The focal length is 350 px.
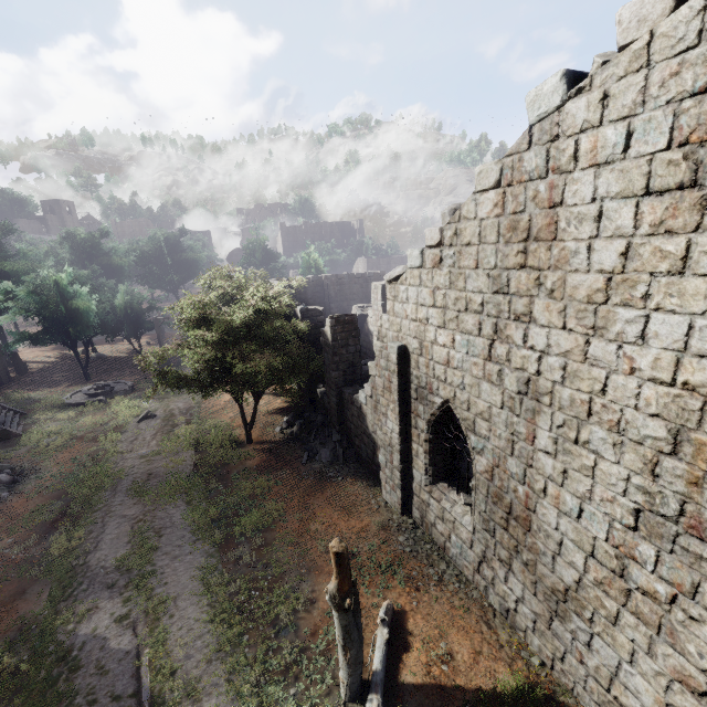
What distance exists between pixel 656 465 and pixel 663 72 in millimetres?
4885

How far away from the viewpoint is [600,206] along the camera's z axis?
4.93 metres

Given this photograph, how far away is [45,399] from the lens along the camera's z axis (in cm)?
2342

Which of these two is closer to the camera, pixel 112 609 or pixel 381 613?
pixel 381 613

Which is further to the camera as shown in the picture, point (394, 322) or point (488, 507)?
point (394, 322)

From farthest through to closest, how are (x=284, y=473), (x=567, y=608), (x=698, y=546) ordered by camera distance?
(x=284, y=473) → (x=567, y=608) → (x=698, y=546)

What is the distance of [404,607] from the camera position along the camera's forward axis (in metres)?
8.79

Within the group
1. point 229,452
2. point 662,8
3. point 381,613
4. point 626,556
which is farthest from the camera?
point 229,452

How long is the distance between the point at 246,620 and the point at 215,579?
1.67 metres

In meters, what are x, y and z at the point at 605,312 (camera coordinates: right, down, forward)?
(3.67, -0.60, 5.14)

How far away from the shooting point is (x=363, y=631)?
326 inches

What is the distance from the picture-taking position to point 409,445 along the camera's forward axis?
1120 centimetres

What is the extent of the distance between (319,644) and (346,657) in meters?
1.77

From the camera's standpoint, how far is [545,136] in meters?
5.46

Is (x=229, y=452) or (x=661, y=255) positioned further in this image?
(x=229, y=452)

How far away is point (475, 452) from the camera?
8.42 m

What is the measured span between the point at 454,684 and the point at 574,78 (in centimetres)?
1081

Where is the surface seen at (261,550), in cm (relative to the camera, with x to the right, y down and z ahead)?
(-285, 608, 1091)

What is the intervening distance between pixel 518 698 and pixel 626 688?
175 centimetres

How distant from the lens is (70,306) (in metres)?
27.4

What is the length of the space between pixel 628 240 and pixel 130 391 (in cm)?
2971

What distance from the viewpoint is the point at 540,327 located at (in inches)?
244

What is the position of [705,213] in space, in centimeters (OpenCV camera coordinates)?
(394, -157, 396)
